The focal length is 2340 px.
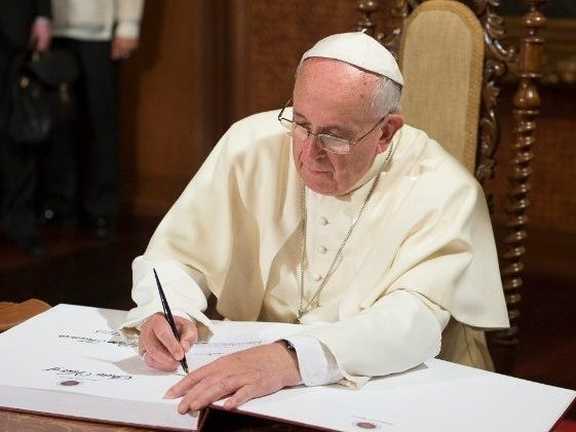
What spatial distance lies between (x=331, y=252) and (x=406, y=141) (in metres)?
0.30

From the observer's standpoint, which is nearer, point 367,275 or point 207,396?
point 207,396

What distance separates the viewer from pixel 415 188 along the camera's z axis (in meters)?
5.04

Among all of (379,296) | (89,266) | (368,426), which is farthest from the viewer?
(89,266)

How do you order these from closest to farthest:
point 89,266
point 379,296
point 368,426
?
1. point 368,426
2. point 379,296
3. point 89,266

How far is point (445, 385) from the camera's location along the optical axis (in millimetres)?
3996

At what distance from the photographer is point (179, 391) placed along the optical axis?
3.71 m

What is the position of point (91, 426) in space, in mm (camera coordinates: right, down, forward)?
(-302, 324, 3599)

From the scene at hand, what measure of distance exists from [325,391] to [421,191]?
118 centimetres

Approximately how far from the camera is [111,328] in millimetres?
4435

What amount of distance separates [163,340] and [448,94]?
2.13 meters

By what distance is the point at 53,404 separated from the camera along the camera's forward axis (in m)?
3.70

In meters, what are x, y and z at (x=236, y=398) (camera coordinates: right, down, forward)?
(-0.08, 0.28, 3.64)

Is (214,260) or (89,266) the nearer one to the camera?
(214,260)

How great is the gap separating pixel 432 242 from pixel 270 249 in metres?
0.54

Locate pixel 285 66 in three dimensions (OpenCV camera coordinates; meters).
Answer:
(-0.01, -0.83, 13.02)

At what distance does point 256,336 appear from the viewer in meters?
4.29

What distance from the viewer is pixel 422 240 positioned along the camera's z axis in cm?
486

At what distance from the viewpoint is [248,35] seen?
1308 cm

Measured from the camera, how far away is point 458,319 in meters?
4.80

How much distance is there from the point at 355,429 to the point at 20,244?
8333 mm

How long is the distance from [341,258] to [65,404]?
1.58 meters
